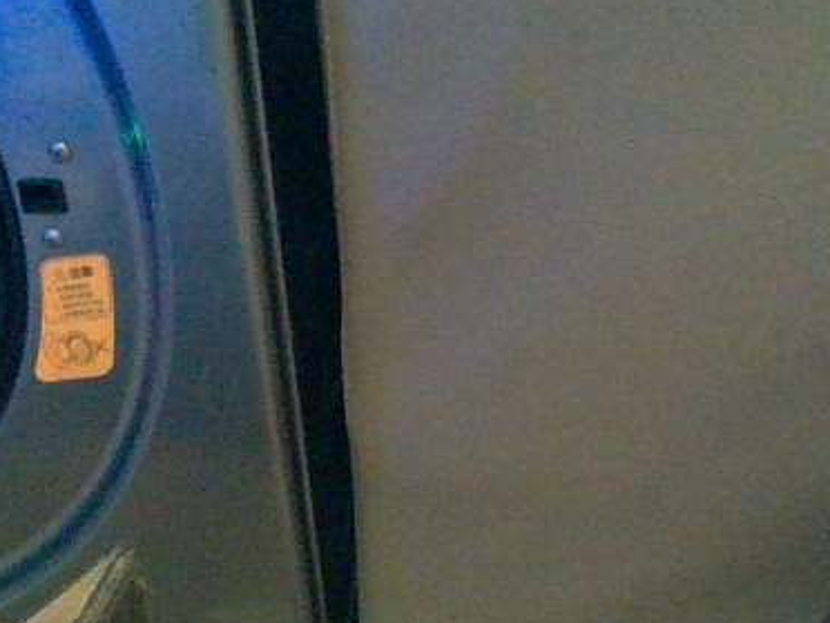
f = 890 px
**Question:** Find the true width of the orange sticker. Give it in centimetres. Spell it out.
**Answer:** Three centimetres.

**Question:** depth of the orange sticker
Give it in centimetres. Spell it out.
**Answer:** Forty centimetres.

